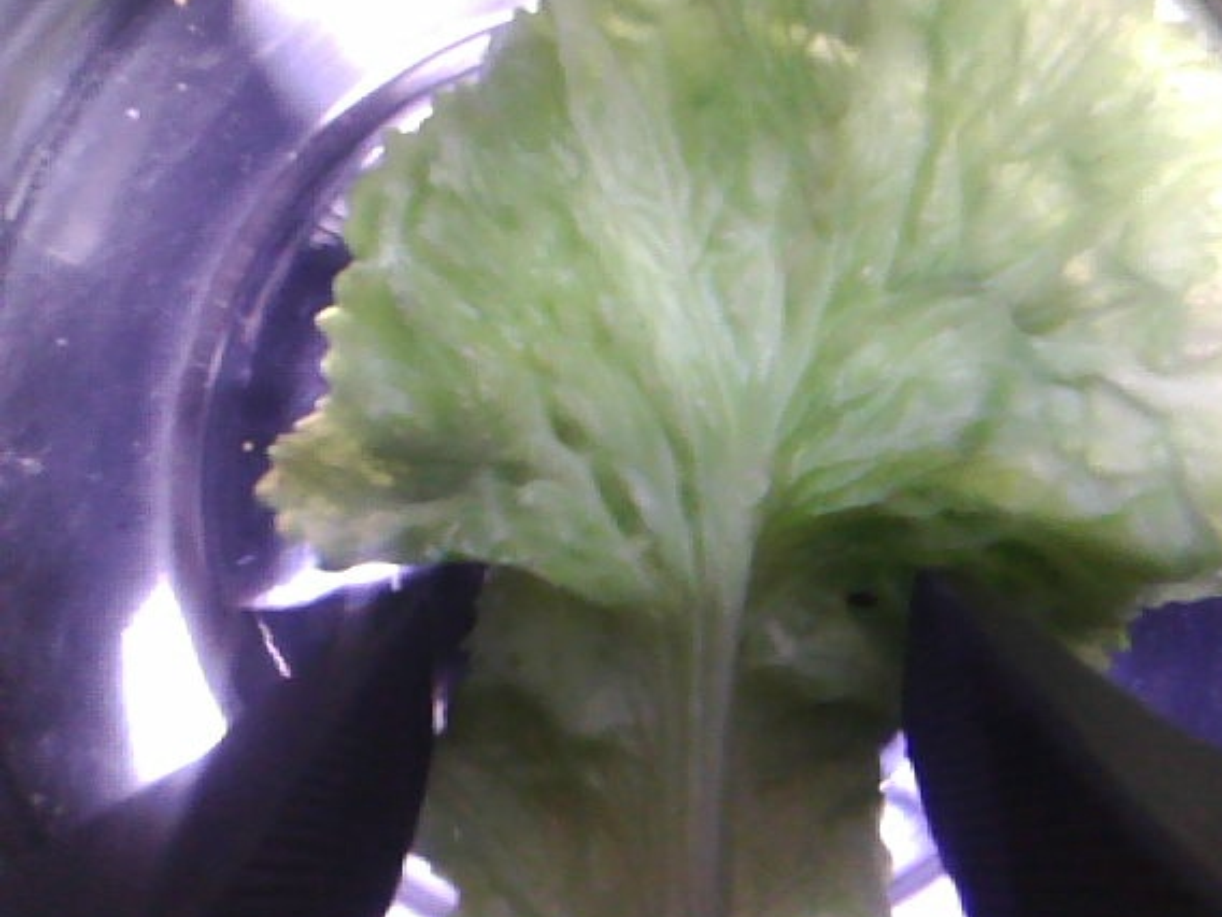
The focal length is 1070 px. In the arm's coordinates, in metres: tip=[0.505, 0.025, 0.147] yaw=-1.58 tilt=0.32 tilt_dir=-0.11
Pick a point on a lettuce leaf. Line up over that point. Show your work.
Lettuce leaf: pixel (829, 255)
Spot straight below the gripper: (665, 653)
Gap right in the image ≈ 0.015 m
Gap up in the image ≈ 0.044 m
Image right, in the arm's axes = (cos(yaw), sin(yaw)) = (cos(-1.58), sin(-1.58)) = (-0.009, -1.000)
Image up, in the arm's axes = (-sin(yaw), cos(yaw)) = (1.000, -0.009)
Move = gap right × image right + gap up × image up = 0.015 × (-0.009, -1.000) + 0.044 × (1.000, -0.009) = (0.044, -0.015) m
New position = tip + move = (0.505, 0.025) + (0.044, -0.015) = (0.549, 0.010) m
Distance to move = √(0.044² + (-0.015)²) = 0.046 m
Lined up to begin with (within 0.02 m)? 0.046 ≥ 0.02, so no
